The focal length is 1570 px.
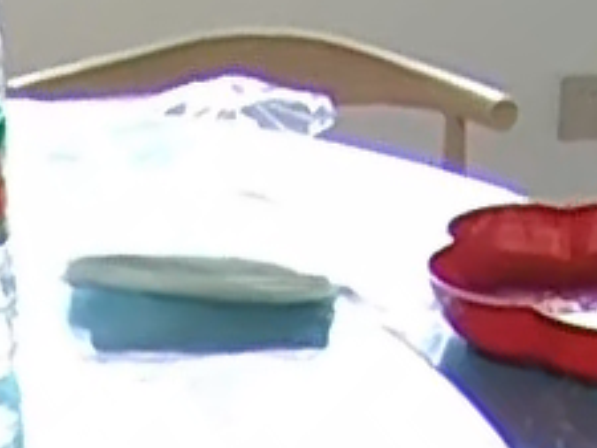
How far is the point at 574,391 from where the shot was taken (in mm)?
757

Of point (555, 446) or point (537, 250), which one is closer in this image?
point (555, 446)

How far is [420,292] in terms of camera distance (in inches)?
33.68

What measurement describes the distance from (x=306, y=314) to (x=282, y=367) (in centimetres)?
7.1

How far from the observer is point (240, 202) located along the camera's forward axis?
942mm

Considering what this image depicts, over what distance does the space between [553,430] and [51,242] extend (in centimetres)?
34.4

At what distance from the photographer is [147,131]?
95.4 centimetres

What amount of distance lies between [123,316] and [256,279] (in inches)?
3.05

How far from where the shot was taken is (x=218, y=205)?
3.097 ft

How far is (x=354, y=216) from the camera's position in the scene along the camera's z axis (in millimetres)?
921

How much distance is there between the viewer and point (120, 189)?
95.3 centimetres

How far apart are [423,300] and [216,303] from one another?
12.8 centimetres

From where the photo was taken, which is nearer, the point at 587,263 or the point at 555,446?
the point at 555,446

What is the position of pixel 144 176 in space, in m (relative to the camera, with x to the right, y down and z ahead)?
(-0.092, -0.029, 0.956)

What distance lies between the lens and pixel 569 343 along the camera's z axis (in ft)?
2.438

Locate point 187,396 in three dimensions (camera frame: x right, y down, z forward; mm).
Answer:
(-64, 99, 903)

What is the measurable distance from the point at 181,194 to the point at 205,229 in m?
0.029

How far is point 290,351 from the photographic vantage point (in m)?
0.809

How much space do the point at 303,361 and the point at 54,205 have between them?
203mm

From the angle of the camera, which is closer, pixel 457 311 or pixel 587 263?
pixel 457 311

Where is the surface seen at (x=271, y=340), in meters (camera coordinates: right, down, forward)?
(-0.013, 0.059, 0.797)
